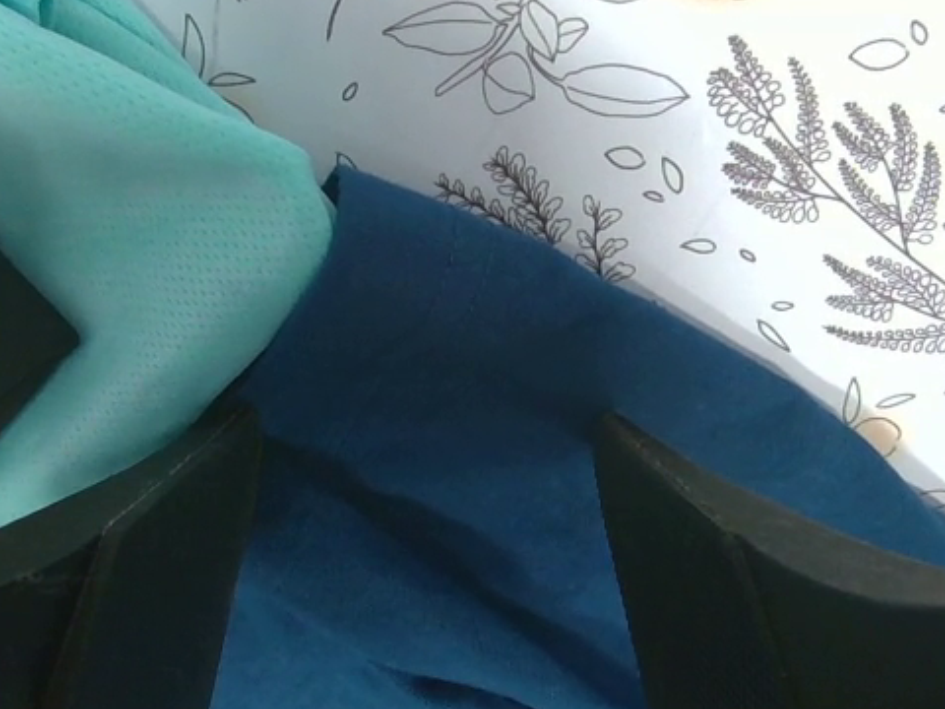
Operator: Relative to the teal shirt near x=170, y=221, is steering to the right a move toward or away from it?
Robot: Away from
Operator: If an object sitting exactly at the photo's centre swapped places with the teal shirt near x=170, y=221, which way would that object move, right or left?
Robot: Left
